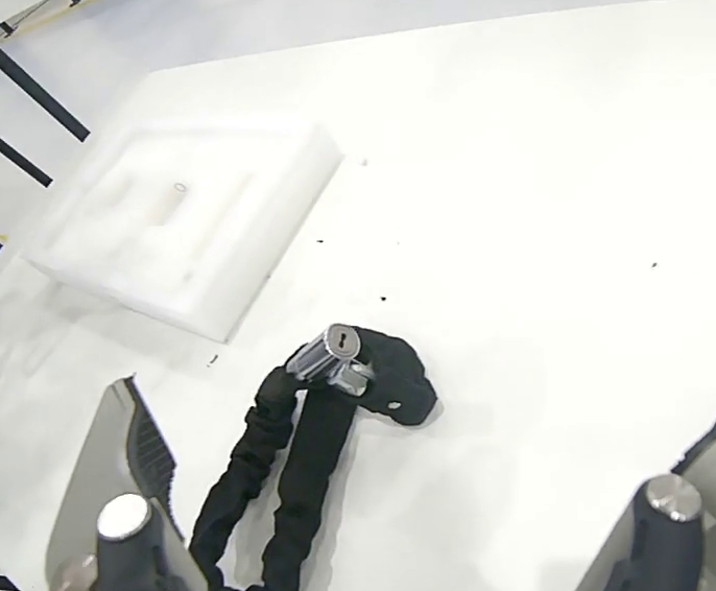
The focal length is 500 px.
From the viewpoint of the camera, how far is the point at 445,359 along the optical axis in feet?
1.00

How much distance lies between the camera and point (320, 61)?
0.59 metres

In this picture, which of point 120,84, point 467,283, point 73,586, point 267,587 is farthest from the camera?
point 120,84

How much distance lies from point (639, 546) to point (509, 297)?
0.834 feet

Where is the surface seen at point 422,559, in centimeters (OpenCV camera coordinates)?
(3.0, 13.9, 24.5)

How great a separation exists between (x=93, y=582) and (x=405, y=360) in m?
0.22

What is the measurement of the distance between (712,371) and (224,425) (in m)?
0.31

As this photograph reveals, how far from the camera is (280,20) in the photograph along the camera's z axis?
2.45 m

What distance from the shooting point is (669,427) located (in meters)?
0.23

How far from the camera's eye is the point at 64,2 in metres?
4.91

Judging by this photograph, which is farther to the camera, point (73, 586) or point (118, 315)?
point (118, 315)

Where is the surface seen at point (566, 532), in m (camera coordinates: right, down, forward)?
(0.098, 0.115, 0.221)

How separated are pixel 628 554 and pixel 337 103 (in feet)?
1.68

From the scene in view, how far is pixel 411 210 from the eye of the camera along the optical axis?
39.1cm

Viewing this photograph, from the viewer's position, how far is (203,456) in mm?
352

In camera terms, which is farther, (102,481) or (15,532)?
(15,532)

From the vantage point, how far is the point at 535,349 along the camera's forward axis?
28.2 centimetres

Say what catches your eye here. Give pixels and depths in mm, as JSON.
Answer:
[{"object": "foam tray", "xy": [203, 220], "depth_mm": 454}]
